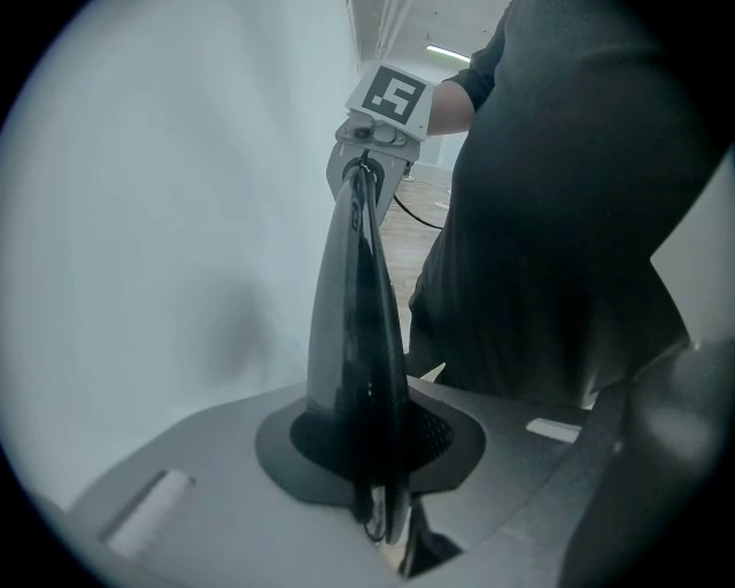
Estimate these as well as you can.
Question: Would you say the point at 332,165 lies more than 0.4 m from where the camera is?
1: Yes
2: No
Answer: 2

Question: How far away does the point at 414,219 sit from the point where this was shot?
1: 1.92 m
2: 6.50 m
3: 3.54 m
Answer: 1

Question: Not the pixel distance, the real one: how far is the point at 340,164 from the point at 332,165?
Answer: 0.01 m

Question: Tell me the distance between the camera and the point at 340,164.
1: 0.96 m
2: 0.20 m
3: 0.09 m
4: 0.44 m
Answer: 2

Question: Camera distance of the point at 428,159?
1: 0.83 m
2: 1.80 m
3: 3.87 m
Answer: 3

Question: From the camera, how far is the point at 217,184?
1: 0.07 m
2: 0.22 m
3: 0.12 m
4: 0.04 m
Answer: 2

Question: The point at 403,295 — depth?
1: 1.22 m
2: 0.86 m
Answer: 1

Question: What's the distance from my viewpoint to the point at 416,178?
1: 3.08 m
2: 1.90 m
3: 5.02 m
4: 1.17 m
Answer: 1

